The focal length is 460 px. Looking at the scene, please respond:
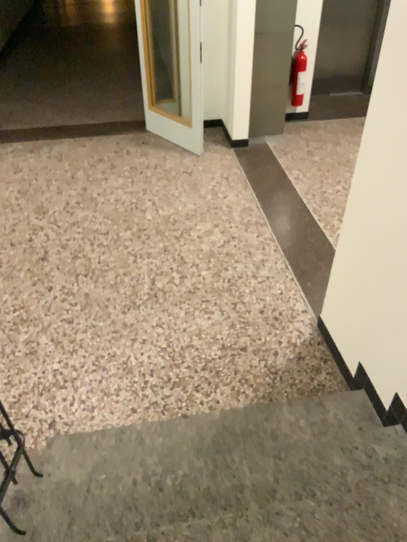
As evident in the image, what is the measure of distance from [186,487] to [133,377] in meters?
0.93

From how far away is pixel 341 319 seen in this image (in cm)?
253

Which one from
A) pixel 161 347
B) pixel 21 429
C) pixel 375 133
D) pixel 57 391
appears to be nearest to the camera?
pixel 375 133

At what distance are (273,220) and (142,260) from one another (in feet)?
3.84

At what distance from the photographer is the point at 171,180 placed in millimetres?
4395

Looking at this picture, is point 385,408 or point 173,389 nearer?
point 385,408

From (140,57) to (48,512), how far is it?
4428 mm

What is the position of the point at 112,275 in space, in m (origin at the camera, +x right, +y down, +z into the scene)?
(-0.66, 0.07, 3.31)

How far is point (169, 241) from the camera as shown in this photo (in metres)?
3.63

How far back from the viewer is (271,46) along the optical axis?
4.41 metres

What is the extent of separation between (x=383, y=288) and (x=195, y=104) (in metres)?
3.38

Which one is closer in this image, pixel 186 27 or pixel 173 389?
pixel 173 389

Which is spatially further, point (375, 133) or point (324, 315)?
point (324, 315)

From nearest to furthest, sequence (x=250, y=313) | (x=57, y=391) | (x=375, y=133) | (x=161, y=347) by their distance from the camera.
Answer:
(x=375, y=133) → (x=57, y=391) → (x=161, y=347) → (x=250, y=313)

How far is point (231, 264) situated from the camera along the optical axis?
133 inches

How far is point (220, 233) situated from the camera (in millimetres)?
3703

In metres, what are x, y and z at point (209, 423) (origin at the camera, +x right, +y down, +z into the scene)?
(0.04, 0.78, 2.24)

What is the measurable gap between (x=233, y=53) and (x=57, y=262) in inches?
103

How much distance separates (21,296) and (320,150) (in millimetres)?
3433

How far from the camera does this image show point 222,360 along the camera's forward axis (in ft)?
8.83

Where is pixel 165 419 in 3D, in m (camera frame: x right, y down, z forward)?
(-0.19, 0.79, 2.33)

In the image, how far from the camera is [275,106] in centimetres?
476

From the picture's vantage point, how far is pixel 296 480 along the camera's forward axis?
5.81 feet
